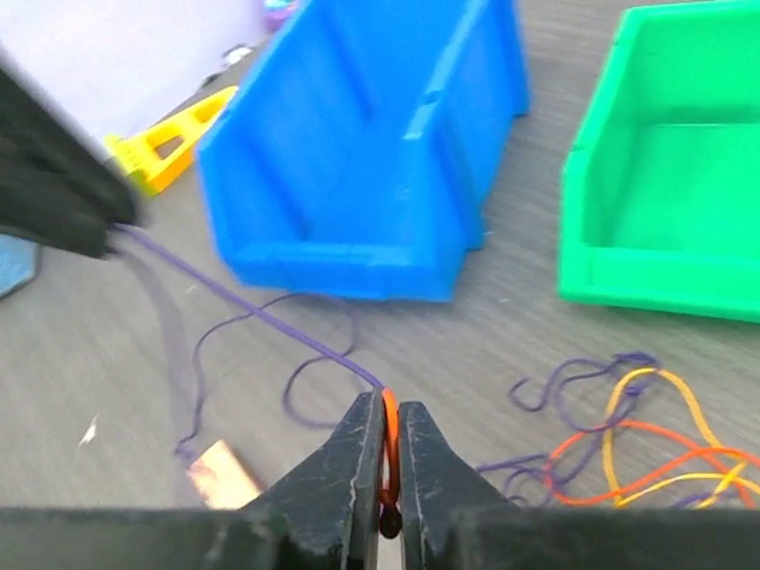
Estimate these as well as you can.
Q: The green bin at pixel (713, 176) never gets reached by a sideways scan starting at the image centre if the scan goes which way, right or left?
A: left
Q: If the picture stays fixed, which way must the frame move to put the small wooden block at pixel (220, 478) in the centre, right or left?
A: left
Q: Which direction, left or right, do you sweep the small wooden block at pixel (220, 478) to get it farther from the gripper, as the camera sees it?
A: left
